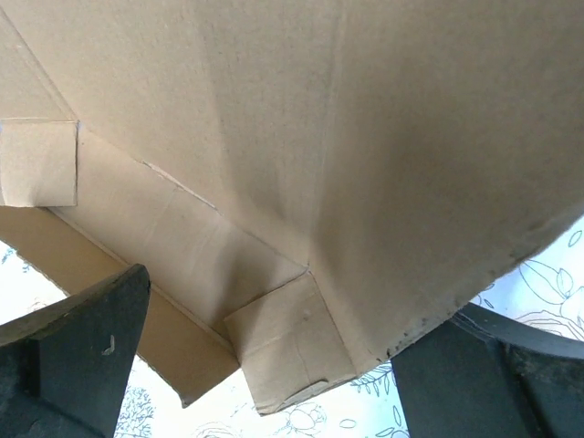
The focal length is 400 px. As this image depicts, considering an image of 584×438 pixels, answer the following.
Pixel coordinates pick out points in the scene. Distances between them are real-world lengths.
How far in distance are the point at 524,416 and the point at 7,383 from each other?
0.088m

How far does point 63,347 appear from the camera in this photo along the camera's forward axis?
0.083m

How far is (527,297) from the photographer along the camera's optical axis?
0.624ft

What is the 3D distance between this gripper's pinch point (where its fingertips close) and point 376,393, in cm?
9.9

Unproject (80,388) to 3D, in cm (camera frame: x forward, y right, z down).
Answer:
(9.1, -5.1, 4.1)

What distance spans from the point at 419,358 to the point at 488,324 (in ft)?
0.090

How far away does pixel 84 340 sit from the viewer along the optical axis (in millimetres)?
93

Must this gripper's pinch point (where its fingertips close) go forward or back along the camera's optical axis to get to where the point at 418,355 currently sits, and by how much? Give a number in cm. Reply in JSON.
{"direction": "back", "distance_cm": 3.7}

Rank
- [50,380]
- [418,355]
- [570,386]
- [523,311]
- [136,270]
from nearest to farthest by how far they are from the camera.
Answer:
[570,386] < [50,380] < [418,355] < [136,270] < [523,311]

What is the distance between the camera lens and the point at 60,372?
8.2cm

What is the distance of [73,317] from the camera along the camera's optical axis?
0.089m

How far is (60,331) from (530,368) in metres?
0.090

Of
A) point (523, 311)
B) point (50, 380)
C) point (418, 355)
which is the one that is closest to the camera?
point (50, 380)

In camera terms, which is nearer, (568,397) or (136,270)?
(568,397)

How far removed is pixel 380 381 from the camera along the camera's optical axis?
0.198m

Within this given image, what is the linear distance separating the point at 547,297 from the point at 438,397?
121 millimetres

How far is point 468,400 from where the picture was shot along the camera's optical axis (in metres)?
0.084

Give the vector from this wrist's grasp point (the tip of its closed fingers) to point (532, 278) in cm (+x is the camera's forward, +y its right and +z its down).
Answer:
(4.2, 12.4, 0.8)

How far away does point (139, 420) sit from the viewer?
0.224m

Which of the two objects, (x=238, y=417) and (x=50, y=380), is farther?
(x=238, y=417)

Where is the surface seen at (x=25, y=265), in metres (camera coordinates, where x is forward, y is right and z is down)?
(0.261, -0.187, 0.032)

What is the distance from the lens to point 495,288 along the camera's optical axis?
19.4cm

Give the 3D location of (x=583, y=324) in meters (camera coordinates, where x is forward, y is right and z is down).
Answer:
(0.184, 0.129, 0.047)

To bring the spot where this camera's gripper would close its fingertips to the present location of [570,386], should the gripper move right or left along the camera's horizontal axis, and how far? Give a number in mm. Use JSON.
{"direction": "right", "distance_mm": 51}

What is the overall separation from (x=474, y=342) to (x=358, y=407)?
136 mm

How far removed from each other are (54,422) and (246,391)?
14.4cm

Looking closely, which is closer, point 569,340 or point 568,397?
point 568,397
